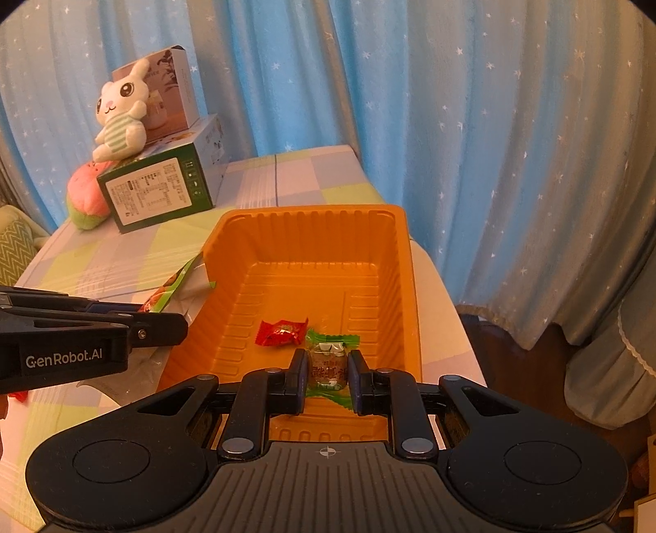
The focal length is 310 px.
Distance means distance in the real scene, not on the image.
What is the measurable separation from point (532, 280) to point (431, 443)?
42.95 inches

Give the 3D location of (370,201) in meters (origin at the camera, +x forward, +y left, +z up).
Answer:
(0.469, -0.066, 0.129)

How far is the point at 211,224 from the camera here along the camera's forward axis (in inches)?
18.41

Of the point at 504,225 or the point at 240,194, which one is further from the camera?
the point at 504,225

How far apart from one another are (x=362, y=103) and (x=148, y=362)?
697 millimetres

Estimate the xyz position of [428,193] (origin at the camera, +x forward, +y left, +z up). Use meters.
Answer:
(0.772, -0.270, 0.243)

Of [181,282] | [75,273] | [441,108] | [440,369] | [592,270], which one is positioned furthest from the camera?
[592,270]

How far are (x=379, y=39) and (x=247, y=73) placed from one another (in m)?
0.316

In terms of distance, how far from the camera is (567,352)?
1.000 m

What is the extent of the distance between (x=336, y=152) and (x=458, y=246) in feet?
1.630

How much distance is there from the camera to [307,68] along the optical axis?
60.3cm

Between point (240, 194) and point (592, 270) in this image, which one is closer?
point (240, 194)

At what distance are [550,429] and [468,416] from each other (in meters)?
0.022

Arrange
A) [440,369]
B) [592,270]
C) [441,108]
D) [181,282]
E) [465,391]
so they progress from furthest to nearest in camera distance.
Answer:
[592,270] → [441,108] → [440,369] → [181,282] → [465,391]

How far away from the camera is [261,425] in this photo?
65mm

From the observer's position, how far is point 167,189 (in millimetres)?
458

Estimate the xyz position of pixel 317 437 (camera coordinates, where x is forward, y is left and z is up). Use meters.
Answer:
(0.225, 0.009, -0.123)

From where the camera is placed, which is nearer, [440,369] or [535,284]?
[440,369]

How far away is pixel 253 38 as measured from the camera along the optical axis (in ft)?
1.752

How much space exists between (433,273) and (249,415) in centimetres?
31.3

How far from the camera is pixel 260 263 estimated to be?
382 mm

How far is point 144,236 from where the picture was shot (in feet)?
1.542

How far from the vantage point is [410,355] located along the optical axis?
199 mm
